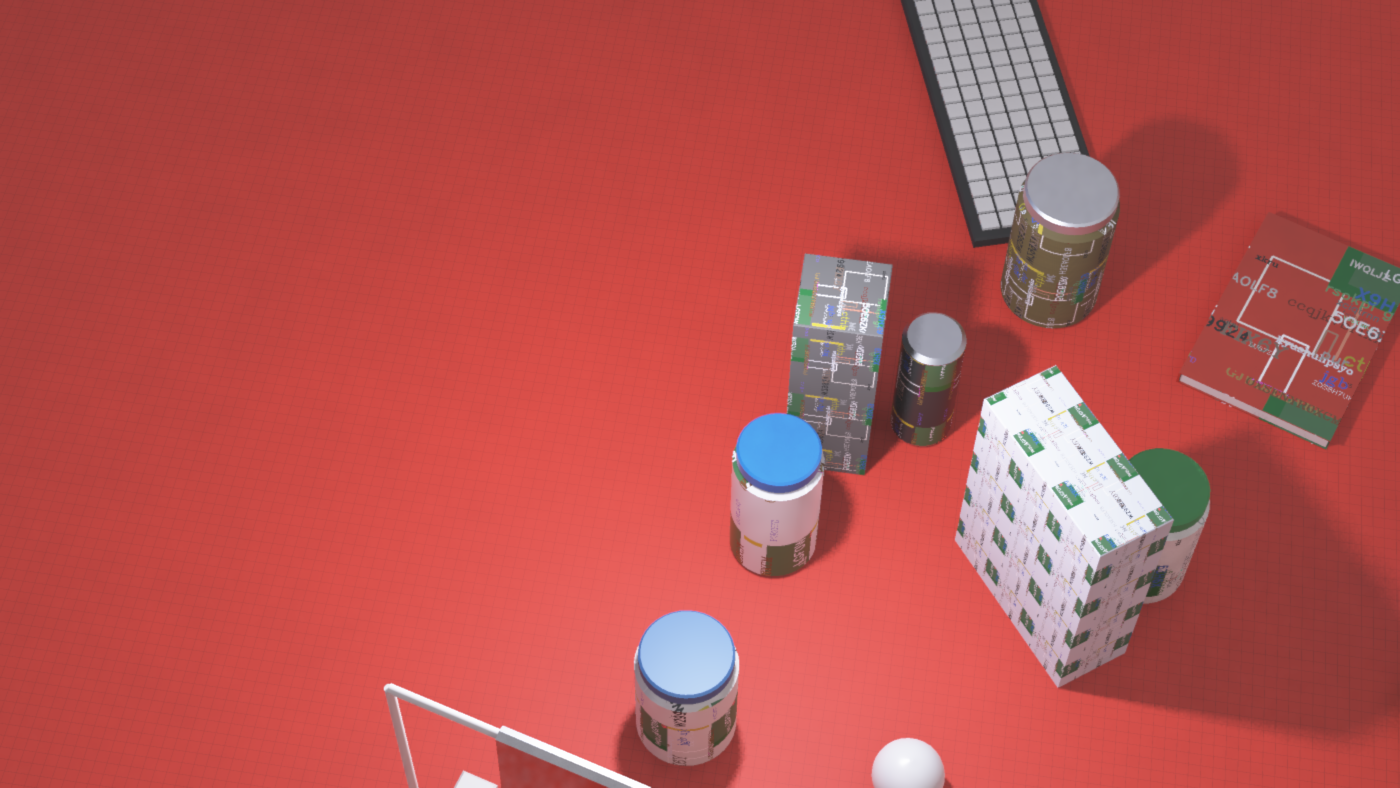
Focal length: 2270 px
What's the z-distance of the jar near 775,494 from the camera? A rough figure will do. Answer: approx. 1.8 m
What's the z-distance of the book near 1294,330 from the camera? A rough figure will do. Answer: approx. 2.0 m
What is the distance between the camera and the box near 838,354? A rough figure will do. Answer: approx. 1.8 m
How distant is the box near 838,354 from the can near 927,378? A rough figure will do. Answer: approx. 0.1 m
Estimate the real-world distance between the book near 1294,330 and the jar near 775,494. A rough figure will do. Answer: approx. 0.5 m
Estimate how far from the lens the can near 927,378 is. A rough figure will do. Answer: approx. 1.9 m
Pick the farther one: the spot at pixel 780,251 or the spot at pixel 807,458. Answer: the spot at pixel 780,251
